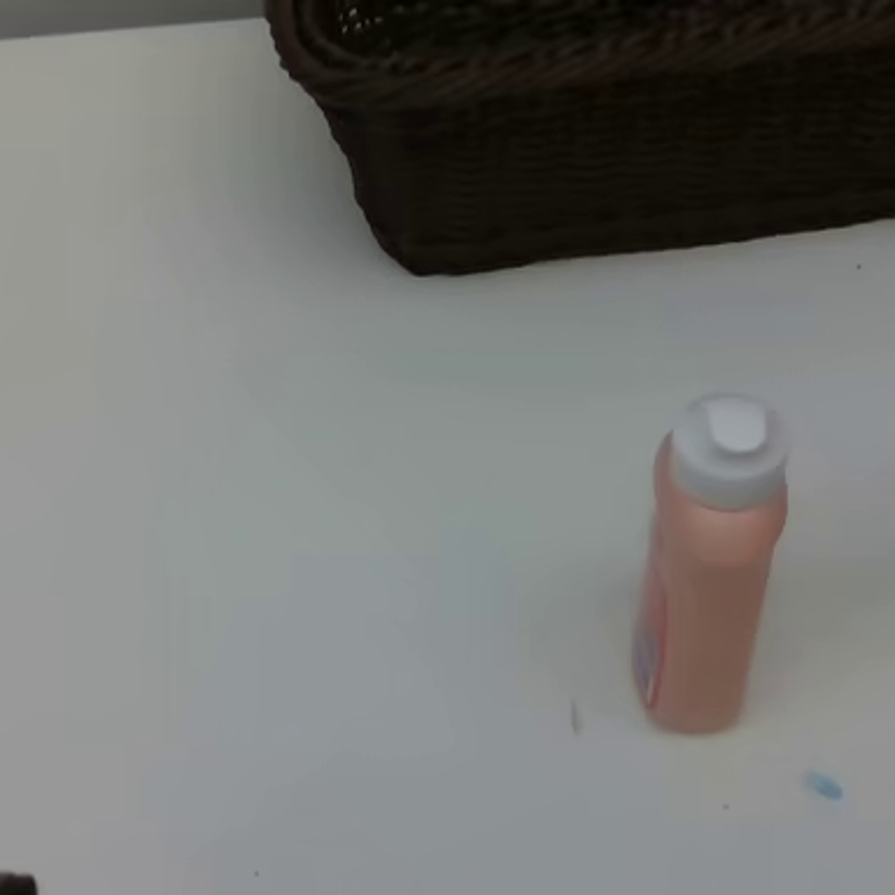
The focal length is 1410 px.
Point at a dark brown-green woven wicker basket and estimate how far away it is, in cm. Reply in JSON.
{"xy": [511, 134], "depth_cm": 50.4}
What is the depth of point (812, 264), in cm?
55.9
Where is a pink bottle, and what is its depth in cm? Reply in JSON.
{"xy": [723, 464], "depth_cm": 34.1}
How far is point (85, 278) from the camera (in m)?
0.571
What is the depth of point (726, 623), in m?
0.373
